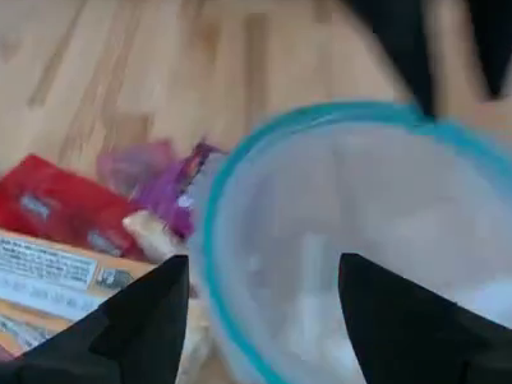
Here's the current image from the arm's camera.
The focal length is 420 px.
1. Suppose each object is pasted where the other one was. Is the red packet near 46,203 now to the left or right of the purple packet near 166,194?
right
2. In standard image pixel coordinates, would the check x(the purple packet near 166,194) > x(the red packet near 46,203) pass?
yes
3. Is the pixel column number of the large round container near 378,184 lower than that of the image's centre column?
no
